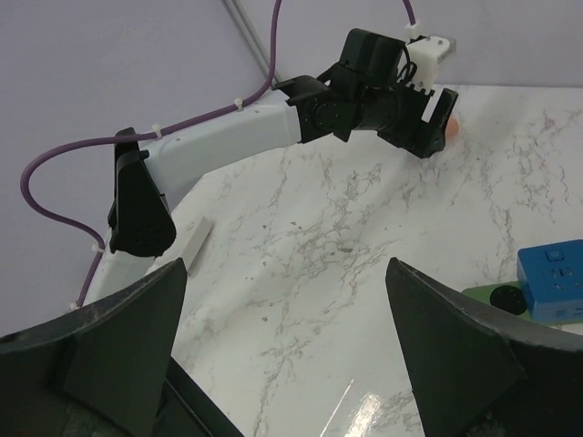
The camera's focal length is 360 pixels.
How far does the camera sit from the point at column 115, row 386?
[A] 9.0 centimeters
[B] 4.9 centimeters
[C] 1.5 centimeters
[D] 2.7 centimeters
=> [A]
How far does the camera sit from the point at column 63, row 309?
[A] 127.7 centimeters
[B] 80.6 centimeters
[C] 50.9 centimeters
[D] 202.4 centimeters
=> [B]
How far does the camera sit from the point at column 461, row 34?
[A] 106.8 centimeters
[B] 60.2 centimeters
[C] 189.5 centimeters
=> [B]
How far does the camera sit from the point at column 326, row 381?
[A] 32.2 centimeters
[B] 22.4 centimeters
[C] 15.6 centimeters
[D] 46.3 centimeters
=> [D]
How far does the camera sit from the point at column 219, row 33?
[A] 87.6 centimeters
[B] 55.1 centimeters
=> [A]
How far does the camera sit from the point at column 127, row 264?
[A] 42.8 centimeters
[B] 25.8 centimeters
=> [A]
